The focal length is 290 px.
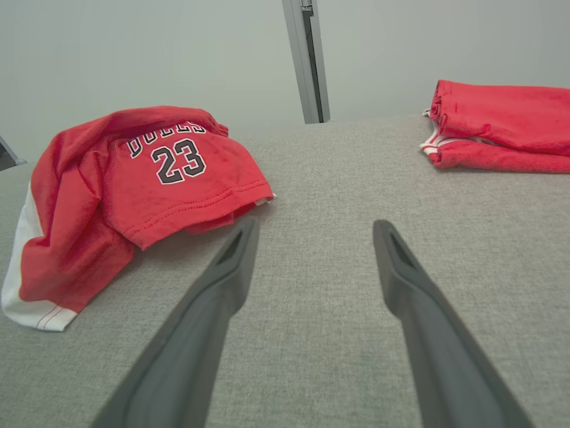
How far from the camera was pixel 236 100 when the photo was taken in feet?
2.33

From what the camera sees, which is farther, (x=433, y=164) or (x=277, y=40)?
(x=277, y=40)

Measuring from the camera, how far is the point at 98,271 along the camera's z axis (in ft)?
0.71

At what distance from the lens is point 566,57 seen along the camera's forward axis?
48.7 cm

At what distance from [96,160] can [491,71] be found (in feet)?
2.28

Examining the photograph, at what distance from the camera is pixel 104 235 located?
8.40 inches

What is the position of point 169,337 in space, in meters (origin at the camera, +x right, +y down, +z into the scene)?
(-0.025, 0.027, 0.066)

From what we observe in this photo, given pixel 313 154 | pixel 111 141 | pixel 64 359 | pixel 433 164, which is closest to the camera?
pixel 64 359

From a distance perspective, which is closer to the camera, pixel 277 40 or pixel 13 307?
pixel 13 307

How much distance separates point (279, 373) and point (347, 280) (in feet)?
0.21

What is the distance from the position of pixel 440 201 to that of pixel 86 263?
0.25 meters

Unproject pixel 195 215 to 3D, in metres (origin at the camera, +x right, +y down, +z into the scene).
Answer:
(-0.062, 0.001, 0.209)

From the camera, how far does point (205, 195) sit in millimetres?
221

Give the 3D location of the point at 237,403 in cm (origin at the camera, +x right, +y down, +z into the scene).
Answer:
(-2.3, 9.4, 14.7)

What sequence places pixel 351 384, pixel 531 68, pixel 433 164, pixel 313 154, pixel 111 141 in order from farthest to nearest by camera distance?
1. pixel 531 68
2. pixel 313 154
3. pixel 433 164
4. pixel 111 141
5. pixel 351 384

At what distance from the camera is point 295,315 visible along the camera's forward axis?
0.17 meters

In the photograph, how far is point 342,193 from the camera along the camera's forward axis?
0.24 m

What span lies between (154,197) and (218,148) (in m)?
0.06

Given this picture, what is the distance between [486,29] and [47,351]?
0.76 m

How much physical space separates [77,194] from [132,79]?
662mm

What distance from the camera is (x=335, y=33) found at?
1.896 feet

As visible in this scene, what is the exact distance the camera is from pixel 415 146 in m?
0.29

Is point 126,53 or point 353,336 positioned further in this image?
point 126,53
